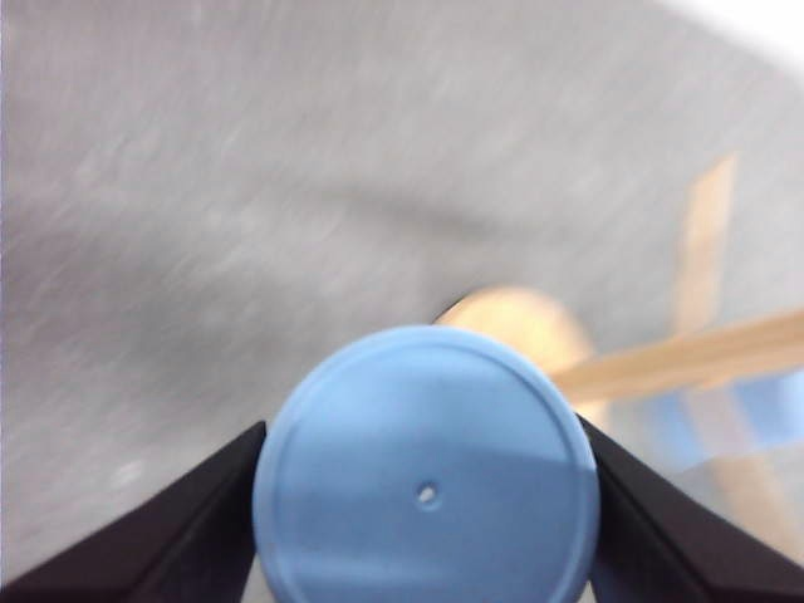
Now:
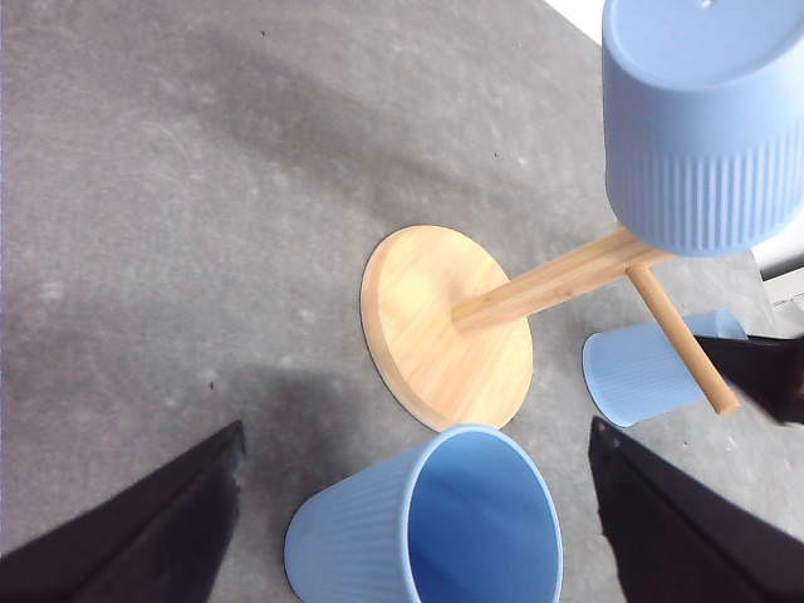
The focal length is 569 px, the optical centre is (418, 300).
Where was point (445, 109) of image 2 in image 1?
[492, 150]
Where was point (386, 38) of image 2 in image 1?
[424, 86]
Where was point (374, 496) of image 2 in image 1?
out of view
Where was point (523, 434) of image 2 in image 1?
hidden
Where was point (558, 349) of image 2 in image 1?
hidden
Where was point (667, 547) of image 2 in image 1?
on the gripper
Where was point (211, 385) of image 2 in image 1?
hidden
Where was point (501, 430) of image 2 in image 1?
hidden
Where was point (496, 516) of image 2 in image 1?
out of view
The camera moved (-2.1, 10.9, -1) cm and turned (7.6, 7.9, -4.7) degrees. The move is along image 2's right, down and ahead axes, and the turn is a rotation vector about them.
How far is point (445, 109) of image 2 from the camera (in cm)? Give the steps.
In image 1: (492, 150)
Lens distortion: small
Without the rotation = (492, 150) rotated by (-7.6, -7.9, 4.7) degrees = (421, 233)
Parallax in y = 233 - 109 = 124 px
Pixels from centre = 233 - 300 = -67 px
Depth = (focal length * move down - pixels from centre * move ahead) / parallax = (569 * 10.9 - (-67) * (-1)) / 124 = (6202.1 - 67) / 124 = 6135.1 / 124 = 49.5 cm
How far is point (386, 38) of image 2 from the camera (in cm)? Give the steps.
In image 1: (424, 86)
Lens distortion: small
Without the rotation = (424, 86) rotated by (-7.6, -7.9, 4.7) degrees = (360, 166)
Parallax in y = 166 - 38 = 128 px
Pixels from centre = 166 - 300 = -134 px
Depth = (focal length * move down - pixels from centre * move ahead) / parallax = (569 * 10.9 - (-134) * (-1)) / 128 = (6202.1 - 134) / 128 = 6068.1 / 128 = 47.4 cm
